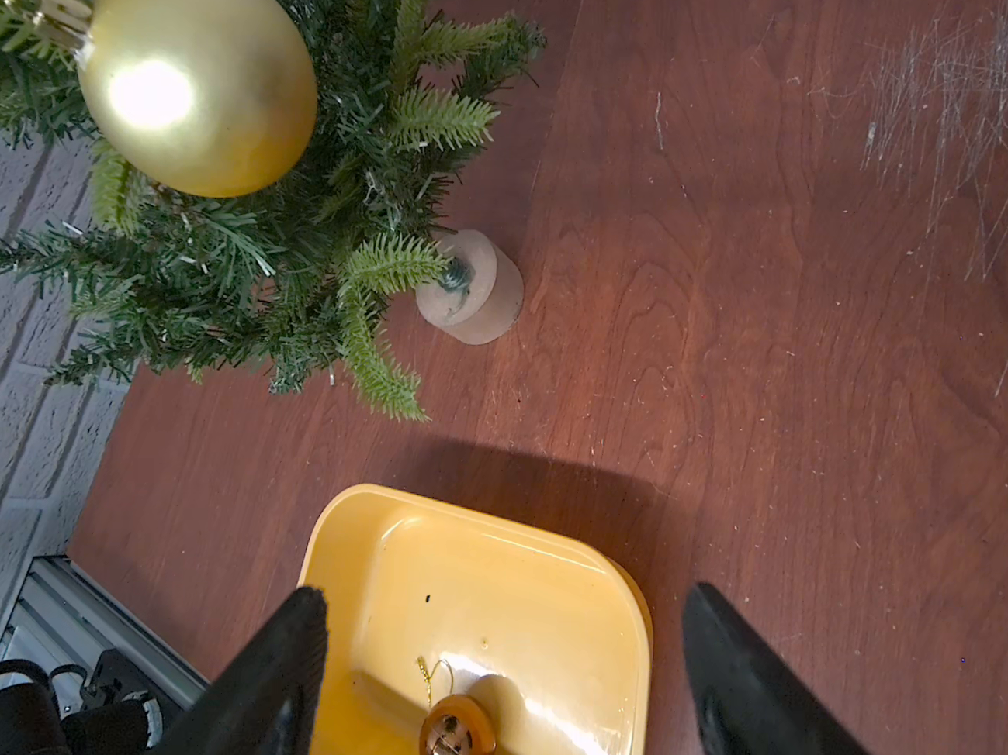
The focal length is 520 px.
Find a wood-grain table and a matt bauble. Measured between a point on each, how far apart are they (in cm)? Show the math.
Wood-grain table: pixel (793, 347), depth ≈ 32.4 cm
Matt bauble: pixel (192, 77), depth ≈ 12.5 cm
Gap in the image plane ≈ 26.2 cm
Depth gap = 32.4 - 12.5 = 19.9 cm
Straight-line distance = √(gap in the image plane² + depth gap²) = √(26.2² + 19.9²) = 32.9 cm
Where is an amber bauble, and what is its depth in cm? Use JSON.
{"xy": [457, 740], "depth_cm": 31.8}
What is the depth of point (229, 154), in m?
0.14
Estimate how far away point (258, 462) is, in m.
0.52
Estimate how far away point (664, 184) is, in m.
0.40
